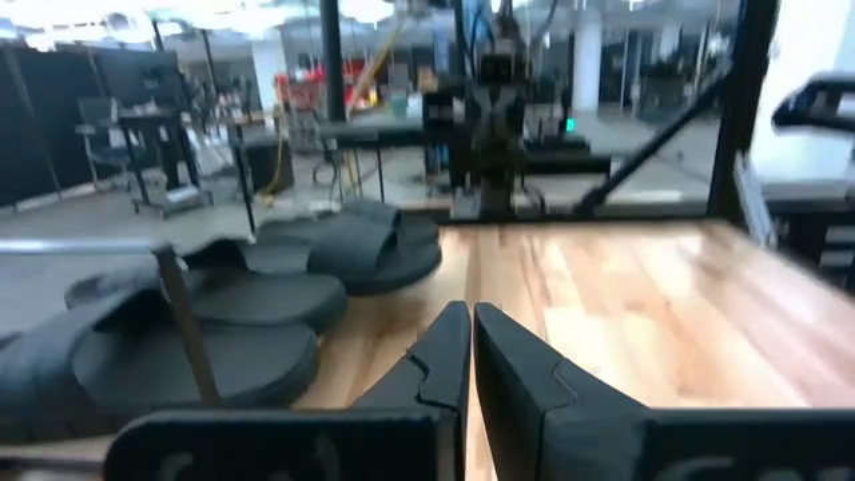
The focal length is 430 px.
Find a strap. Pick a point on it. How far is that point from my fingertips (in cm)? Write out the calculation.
Where the fingertips would meet: pixel (471, 320), depth ≈ 11.0 cm
Strap: pixel (352, 247), depth ≈ 52.6 cm
Forward = object depth - fingertip depth = 52.6 - 11.0 = 41.6 cm
Right of the fingertips ≈ -10.6 cm
Down from the fingertips ≈ -1.5 cm
Total distance = sqrt(forward^2 + right^2 + down^2) = sqrt(41.6^2 + (-10.6)^2 + (-1.5)^2) = 43.0 cm
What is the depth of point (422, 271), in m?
0.526
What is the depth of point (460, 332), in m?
0.085
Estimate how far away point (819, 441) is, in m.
0.035
